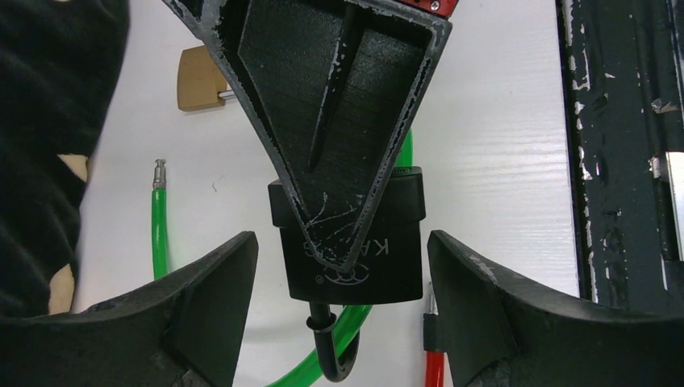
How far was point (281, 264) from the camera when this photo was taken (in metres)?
0.308

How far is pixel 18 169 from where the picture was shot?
33.8 centimetres

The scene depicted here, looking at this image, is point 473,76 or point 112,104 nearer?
point 473,76

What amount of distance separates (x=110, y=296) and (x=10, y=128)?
191 mm

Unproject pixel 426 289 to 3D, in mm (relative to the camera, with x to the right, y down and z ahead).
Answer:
(60, 71, 263)

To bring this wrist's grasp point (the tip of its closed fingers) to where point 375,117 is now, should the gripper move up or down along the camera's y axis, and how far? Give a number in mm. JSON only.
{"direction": "up", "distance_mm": 40}

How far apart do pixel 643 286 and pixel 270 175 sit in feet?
0.952

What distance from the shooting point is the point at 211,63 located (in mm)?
352

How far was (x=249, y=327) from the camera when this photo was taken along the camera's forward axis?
0.309 m

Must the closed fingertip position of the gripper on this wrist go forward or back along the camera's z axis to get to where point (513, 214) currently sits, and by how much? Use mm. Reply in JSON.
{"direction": "forward", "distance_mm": 102}

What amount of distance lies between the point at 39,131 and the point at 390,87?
42.4 centimetres

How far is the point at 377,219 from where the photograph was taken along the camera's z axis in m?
0.117

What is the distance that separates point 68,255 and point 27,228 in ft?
0.158

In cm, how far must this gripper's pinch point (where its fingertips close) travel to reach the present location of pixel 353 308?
3.2

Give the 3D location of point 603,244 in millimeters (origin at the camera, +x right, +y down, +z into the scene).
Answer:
(170, 33, 229)

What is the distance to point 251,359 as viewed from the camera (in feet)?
0.998

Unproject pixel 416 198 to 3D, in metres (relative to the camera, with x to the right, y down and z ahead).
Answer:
(0.023, 0.001, 0.116)

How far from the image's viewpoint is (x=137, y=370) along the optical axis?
0.063 m

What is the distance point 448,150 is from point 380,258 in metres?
0.176

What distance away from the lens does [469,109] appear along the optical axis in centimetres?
27.2

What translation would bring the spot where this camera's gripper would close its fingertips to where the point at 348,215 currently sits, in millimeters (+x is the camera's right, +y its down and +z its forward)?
(2, -12, -39)

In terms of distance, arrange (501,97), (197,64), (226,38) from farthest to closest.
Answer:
1. (197,64)
2. (501,97)
3. (226,38)

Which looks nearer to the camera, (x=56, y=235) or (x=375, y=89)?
(x=375, y=89)

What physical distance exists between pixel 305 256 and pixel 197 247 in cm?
25.3

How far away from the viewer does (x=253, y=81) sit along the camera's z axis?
100mm

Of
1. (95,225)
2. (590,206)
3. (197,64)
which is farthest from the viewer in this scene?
(95,225)

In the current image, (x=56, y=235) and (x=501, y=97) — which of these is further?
(x=56, y=235)
